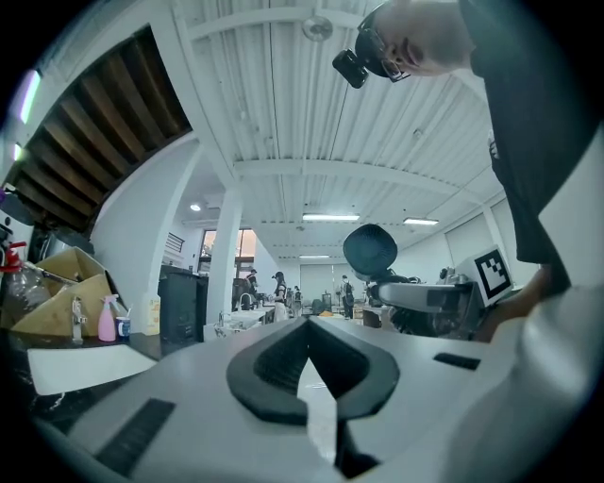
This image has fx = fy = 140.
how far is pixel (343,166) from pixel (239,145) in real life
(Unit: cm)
149.1cm.
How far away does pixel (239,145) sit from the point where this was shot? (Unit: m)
1.574m.
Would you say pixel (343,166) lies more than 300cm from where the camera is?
Nope.
